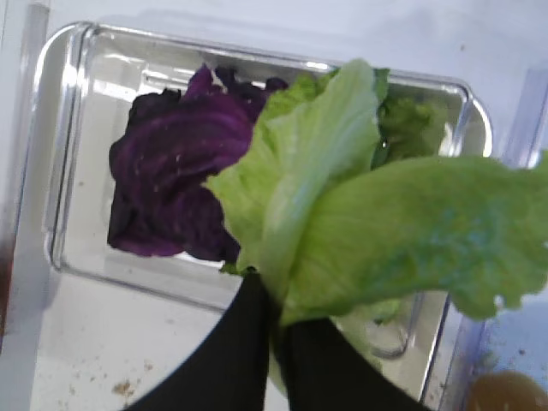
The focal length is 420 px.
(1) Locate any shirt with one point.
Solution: I'd need a view that shows the shirt, and this one doesn't.
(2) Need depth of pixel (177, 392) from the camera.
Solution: 66 mm.
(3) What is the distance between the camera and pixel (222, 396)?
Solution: 65 mm.
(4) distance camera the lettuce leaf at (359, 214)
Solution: 88 mm.
